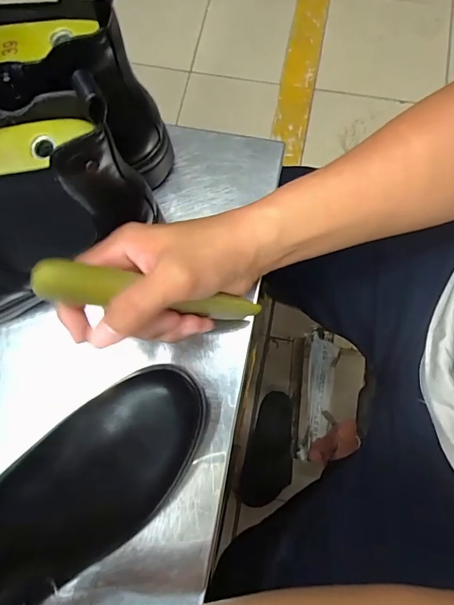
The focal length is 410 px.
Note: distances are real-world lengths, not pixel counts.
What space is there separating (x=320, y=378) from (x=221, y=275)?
0.556 metres

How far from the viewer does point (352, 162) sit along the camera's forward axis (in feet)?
0.965

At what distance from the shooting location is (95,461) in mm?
275

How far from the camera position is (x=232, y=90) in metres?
1.295

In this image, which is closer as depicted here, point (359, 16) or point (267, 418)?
point (267, 418)

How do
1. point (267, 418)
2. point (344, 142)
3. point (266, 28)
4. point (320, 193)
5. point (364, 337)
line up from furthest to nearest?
1. point (266, 28)
2. point (344, 142)
3. point (267, 418)
4. point (364, 337)
5. point (320, 193)

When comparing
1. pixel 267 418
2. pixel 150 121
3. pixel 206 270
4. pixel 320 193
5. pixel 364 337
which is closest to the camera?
pixel 206 270

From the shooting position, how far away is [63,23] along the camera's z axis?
25.0 centimetres

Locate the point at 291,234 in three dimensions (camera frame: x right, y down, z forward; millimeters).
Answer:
(45, -47, 284)

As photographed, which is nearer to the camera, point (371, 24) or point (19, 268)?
point (19, 268)

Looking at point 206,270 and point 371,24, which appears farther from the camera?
point 371,24

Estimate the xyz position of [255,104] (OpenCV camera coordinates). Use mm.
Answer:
(91, -629, 1297)

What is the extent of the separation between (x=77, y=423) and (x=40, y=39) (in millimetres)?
247

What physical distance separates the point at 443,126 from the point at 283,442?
0.877m

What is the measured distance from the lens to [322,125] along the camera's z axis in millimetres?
1238

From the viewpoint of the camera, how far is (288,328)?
43.18 inches

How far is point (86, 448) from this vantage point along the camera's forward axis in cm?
27.6

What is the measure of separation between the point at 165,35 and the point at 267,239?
4.647ft

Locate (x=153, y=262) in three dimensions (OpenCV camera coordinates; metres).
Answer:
(-0.046, -0.025, 0.256)

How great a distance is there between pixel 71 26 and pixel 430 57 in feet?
4.455

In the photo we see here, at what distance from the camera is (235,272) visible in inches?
10.75

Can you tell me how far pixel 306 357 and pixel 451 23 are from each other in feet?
3.738

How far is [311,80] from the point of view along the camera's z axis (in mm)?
1274
